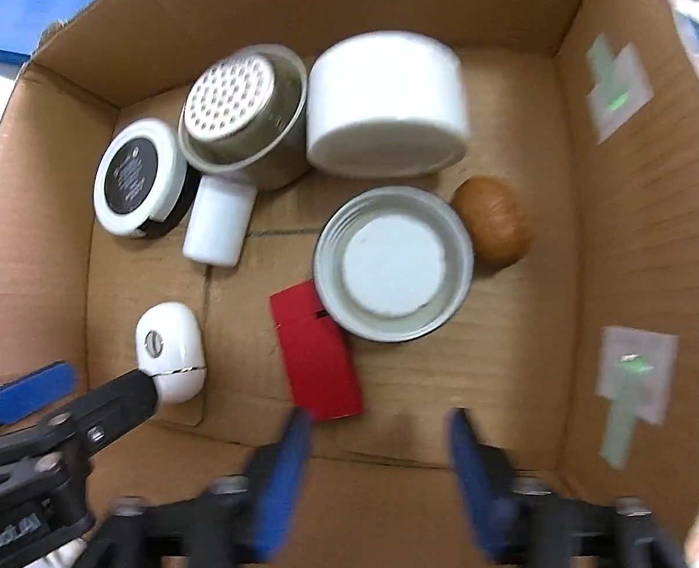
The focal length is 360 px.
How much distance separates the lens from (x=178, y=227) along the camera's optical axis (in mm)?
184

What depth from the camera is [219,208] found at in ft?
0.537

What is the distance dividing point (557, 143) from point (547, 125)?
0.034ft

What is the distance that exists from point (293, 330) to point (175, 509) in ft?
0.344

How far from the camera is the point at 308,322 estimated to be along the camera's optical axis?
161 millimetres

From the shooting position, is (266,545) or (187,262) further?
(187,262)

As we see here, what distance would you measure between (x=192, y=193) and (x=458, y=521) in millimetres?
208

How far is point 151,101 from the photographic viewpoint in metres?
0.197

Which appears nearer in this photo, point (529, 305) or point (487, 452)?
point (487, 452)

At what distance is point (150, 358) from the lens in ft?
0.535

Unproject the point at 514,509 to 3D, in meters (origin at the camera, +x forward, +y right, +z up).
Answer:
(0.057, 0.033, -0.045)

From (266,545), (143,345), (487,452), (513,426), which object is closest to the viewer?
(266,545)

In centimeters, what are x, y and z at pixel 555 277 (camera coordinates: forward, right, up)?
(14.1, 9.1, 0.5)

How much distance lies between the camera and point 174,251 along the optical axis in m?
0.183

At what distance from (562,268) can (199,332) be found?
181mm

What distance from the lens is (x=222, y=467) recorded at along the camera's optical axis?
0.496 feet

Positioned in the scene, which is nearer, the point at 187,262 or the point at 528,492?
the point at 528,492

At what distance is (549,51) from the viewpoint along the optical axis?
0.148 metres

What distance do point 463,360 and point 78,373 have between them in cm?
25.1

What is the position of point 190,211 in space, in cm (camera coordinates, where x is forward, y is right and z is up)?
(18.6, -9.0, 4.2)

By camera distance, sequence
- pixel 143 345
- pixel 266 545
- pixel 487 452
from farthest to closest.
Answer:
pixel 143 345, pixel 487 452, pixel 266 545

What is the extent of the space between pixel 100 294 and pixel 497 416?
243 mm

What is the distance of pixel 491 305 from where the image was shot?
14.7 centimetres
